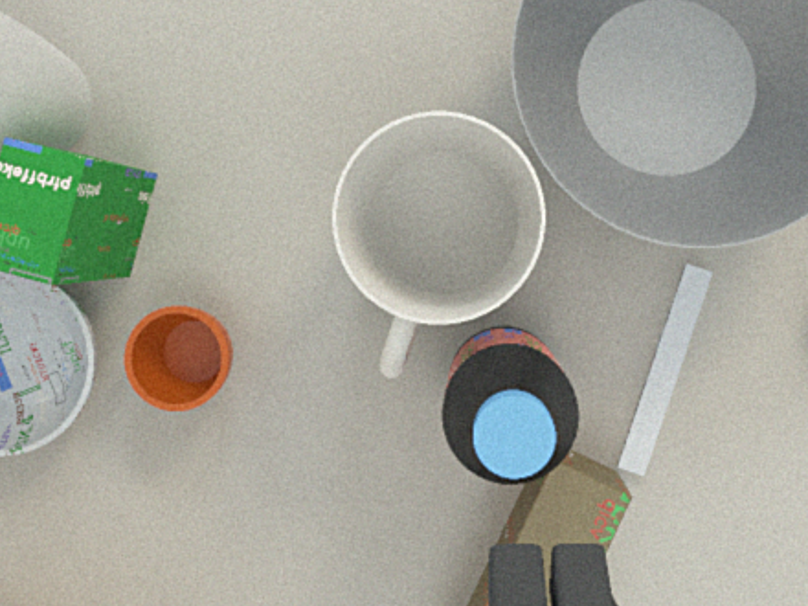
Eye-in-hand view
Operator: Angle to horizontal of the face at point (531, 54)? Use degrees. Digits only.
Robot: 65
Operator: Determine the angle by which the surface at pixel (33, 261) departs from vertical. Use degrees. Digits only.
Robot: 90
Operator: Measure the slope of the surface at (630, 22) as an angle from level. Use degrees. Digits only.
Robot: 0
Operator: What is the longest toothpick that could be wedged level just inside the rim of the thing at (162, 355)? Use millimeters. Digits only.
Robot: 44
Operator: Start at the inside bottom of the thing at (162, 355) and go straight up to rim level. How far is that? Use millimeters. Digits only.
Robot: 30
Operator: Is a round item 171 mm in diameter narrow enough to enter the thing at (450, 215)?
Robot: No
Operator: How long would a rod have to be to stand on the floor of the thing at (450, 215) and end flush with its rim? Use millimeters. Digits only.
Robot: 100
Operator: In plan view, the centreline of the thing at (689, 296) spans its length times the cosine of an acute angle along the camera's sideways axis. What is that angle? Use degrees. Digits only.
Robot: 71
